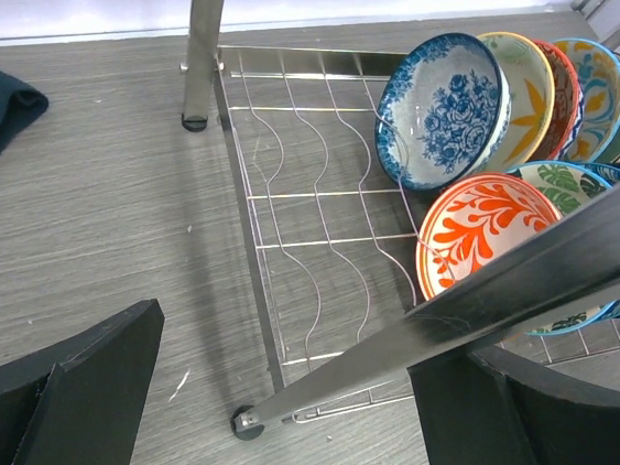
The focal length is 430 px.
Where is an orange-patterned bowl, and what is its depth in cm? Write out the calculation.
Position in the image: (489, 212)
Endpoints: (417, 257), (532, 186)
Span in pixels = √((532 − 417)² + (257 − 186)²) = 135 px
True span ≈ 9.5 cm
Depth = focal length × true span ÷ span in pixels = 430 × 9.5 ÷ 135 = 30.3 cm
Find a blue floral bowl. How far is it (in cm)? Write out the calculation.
Position in the image: (445, 101)
Endpoints: (376, 138), (506, 82)
Span in pixels = √((506 − 376)² + (138 − 82)²) = 142 px
True span ≈ 11.7 cm
Depth = focal length × true span ÷ span in pixels = 430 × 11.7 ÷ 142 = 35.4 cm
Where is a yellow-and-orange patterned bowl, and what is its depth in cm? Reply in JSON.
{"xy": [525, 67], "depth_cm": 32.8}
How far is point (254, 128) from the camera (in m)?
0.404
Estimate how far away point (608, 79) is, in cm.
33.7
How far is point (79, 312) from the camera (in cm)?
30.5
